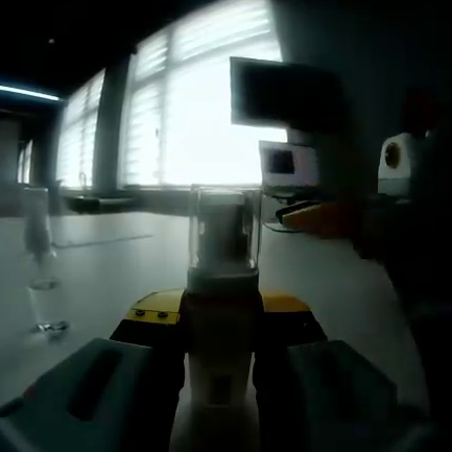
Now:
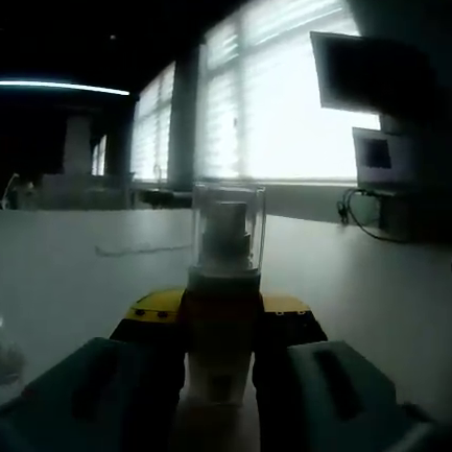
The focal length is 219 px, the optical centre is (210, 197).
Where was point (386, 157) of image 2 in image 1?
[290, 164]
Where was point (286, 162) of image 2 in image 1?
[201, 170]
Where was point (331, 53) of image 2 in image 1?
[245, 77]
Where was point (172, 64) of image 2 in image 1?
[102, 71]
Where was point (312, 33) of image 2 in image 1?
[231, 58]
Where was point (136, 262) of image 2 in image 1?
[82, 253]
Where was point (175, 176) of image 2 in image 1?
[99, 184]
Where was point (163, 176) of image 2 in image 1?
[88, 184]
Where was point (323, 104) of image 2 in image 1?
[233, 121]
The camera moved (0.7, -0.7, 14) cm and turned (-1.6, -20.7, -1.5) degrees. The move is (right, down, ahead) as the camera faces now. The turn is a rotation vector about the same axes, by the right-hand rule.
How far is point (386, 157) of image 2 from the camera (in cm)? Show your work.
Match in image 1: (290, 164)
Lens distortion: too large to triangulate
Depth by eye ≈ 67.2 cm
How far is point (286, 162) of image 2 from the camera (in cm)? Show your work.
Match in image 1: (201, 170)
Lens distortion: small
Without the rotation = (201, 170) rotated by (1.6, 20.7, 1.5) degrees = (284, 163)
Disparity in x = 284 − 286 = -2 px, too small to triangulate
Depth by eye ≈ 145.0 cm
